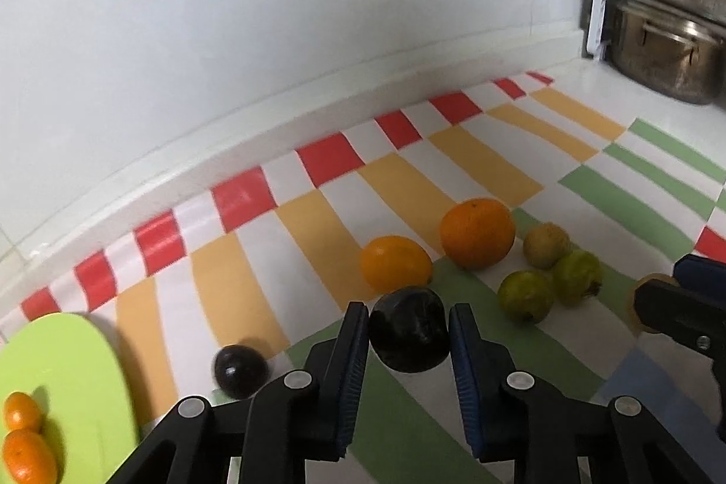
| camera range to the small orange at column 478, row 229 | 18 centimeters. |
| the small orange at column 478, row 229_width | 4 centimeters. |
